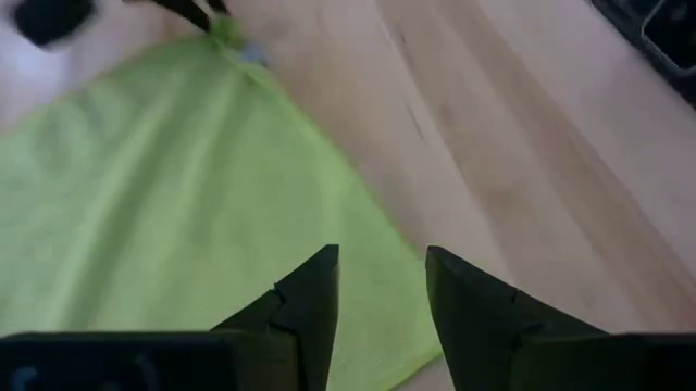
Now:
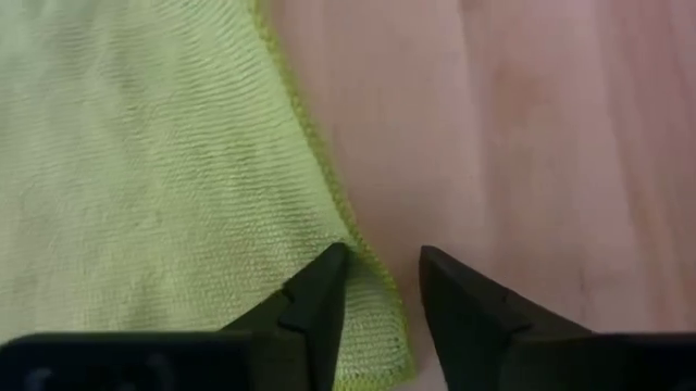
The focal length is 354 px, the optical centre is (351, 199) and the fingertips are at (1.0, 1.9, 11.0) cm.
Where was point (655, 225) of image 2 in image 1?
[621, 267]
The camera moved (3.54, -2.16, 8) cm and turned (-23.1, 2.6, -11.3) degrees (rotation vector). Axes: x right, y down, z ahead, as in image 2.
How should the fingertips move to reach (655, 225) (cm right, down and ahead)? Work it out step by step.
Same point in image 1: (621, 267)
Lens distortion: small
With the camera's turn undone = (621, 267) rotated by (23.1, -2.6, 11.3) degrees = (587, 171)
Parallax in x = 587 - 655 = -68 px
Pixels from centre = 587 - 351 = 236 px
Depth = (focal length · move right - pixels from centre · move ahead) / parallax = (354 · 3.54 - 236 · 8) / (-68) = (1253.16 - 1888) / (-68) = -634.84 / (-68) = 9.3 cm
Right of the camera = (x - centre x) · depth / focal length = (655 - 351) · 9.3 / 354 = 8.0 cm
Down from the camera = (y - centre y) · depth / focal length = (225 - 199) · 9.3 / 354 = 0.7 cm
Offset = (right, down, depth) - fingertips = (8.0, 0.7, 9.3) - (1.0, 1.9, 11.0) = (7.0, -1.2, -1.7) cm
Between the fingers? no
